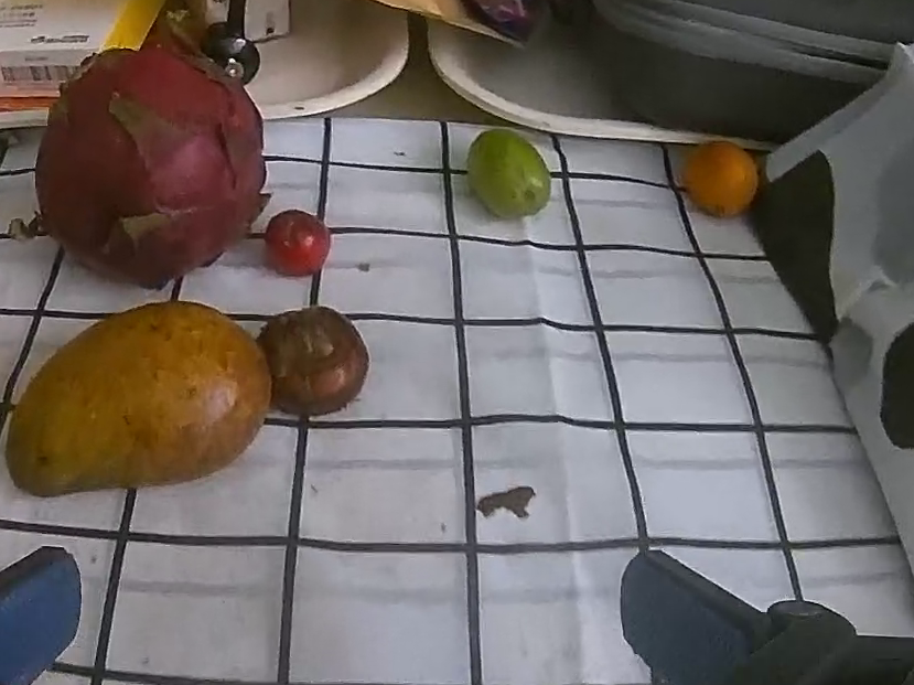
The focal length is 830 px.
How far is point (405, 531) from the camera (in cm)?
21.3
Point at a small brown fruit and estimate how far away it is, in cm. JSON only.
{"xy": [315, 357], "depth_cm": 22.9}
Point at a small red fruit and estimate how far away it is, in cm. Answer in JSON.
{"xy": [298, 241], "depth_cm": 26.4}
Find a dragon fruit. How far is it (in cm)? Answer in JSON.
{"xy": [151, 163], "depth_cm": 22.5}
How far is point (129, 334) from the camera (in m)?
0.211
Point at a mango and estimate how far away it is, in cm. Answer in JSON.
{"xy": [142, 396], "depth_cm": 20.2}
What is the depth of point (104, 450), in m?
0.203
